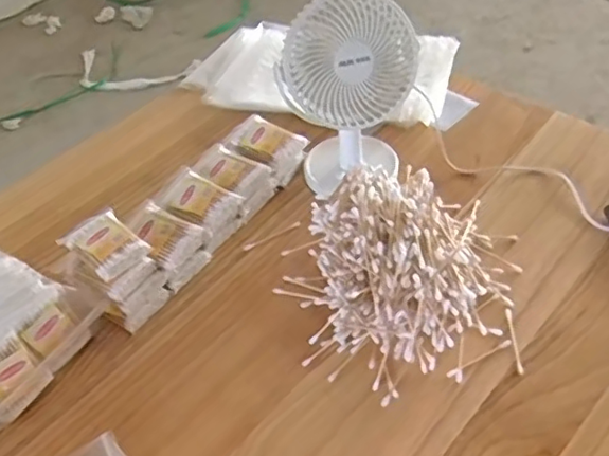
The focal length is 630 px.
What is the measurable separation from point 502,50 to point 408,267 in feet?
5.410

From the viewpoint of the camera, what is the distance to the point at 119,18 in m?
2.268

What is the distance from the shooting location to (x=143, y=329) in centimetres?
64.2

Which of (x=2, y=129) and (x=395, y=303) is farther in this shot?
(x=2, y=129)

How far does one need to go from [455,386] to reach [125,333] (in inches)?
12.84

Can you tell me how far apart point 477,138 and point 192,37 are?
156.8 centimetres

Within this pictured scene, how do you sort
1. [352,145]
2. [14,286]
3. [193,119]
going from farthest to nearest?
[193,119] → [352,145] → [14,286]

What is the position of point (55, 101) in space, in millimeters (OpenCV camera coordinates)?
(-754, -385, 1928)

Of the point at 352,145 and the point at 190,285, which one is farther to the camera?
the point at 352,145

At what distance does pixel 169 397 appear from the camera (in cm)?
58.1

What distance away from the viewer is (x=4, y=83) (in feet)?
6.647

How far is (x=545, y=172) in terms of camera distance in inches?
29.55

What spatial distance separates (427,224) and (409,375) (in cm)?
14.0

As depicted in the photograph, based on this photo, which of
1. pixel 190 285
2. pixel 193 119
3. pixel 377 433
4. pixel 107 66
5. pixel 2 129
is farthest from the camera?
pixel 107 66

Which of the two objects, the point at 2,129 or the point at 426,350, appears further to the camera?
the point at 2,129

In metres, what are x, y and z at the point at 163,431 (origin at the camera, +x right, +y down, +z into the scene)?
(-0.123, 0.178, 0.558)

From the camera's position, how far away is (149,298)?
64.3 cm

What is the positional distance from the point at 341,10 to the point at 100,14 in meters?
1.900

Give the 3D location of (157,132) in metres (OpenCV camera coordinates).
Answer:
(-0.204, -0.132, 0.879)

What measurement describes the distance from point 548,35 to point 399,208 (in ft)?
5.347

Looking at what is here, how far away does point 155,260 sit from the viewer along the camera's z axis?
647 millimetres

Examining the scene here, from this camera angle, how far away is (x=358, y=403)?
0.561m

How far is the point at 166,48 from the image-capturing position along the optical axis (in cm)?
211.2
